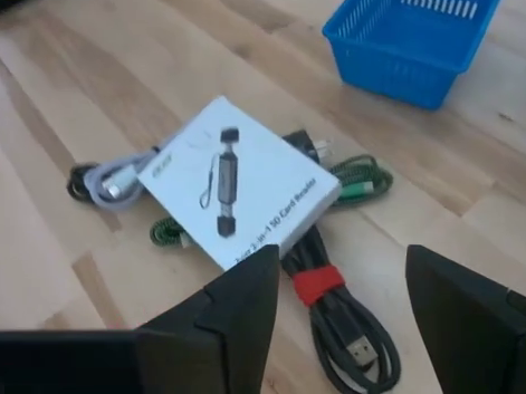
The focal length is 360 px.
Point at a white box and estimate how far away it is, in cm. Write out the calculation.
Pixel: (249, 211)
Endpoints: (191, 236), (282, 138)
Apparent size = sqrt((282 - 191)^2 + (236 - 138)^2) = 134 px
Real size ≈ 8.4 cm
Depth = focal length * real size / apparent size = 360 * 8.4 / 134 = 22.6 cm
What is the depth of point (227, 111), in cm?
25.7
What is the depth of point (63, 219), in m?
0.282
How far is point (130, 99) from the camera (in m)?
0.344
